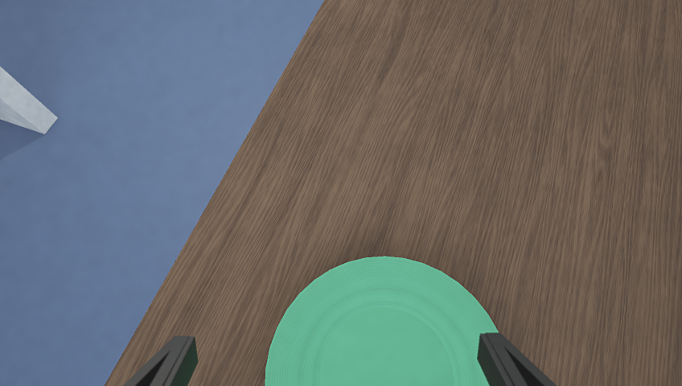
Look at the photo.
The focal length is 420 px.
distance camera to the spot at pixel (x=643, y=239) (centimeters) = 33.8
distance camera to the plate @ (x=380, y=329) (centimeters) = 31.9
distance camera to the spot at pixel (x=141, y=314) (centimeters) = 123.8
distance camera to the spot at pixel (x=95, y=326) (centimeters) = 123.2
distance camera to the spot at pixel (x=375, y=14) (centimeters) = 47.8
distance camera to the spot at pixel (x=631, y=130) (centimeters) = 38.4
